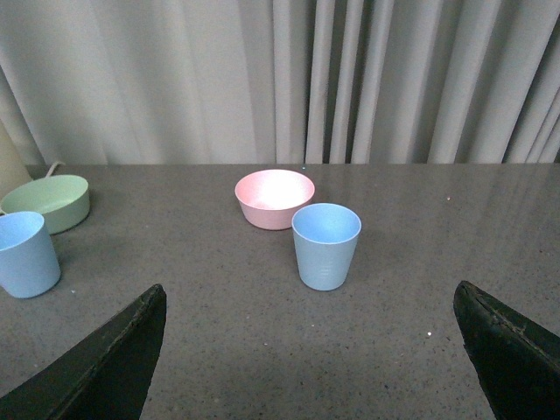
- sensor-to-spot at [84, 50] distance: 60cm
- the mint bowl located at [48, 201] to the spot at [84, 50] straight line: 27cm
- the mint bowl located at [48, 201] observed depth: 58cm
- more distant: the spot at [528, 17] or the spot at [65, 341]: the spot at [528, 17]
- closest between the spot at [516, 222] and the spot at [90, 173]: the spot at [516, 222]
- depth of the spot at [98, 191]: 62cm
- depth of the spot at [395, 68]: 61cm
